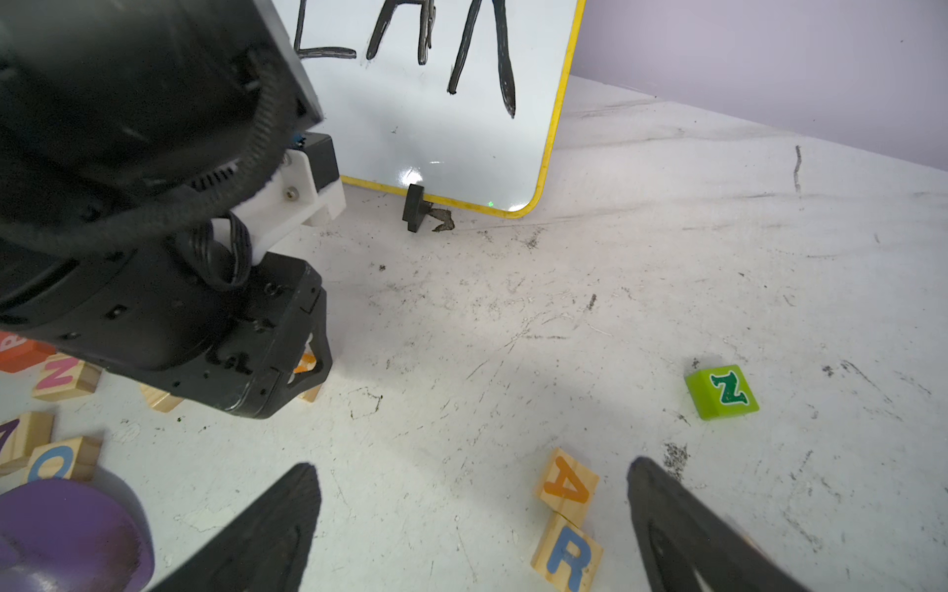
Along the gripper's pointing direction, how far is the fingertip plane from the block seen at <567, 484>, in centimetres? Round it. 7 centimetres.
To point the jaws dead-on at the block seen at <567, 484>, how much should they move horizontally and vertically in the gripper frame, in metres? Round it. Right 0.06 metres, then down 0.10 metres.
